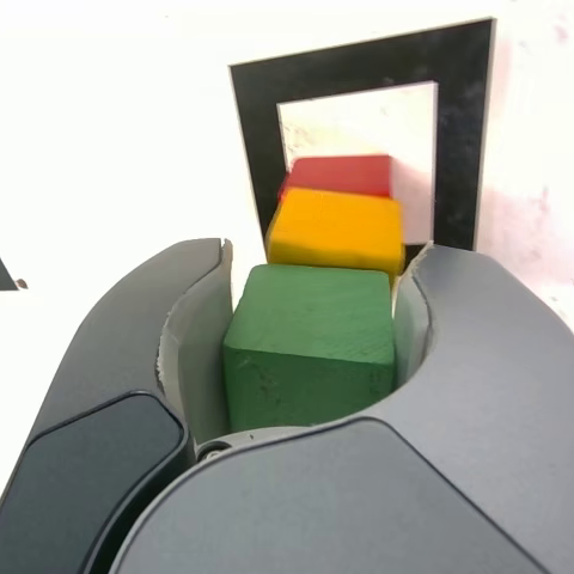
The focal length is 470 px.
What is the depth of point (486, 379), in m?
0.07
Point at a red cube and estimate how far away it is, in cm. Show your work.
Position in the image: (337, 173)
Edge pixels: (288, 175), (391, 175)
Apparent size = 391 − 288 = 103 px
Physical size ≈ 4.0 cm
Depth = focal length × physical size / apparent size = 470 × 4.0 / 103 = 18.3 cm
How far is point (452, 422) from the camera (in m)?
0.06
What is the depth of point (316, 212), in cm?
15.0
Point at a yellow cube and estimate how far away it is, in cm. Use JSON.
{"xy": [337, 231], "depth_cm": 14.0}
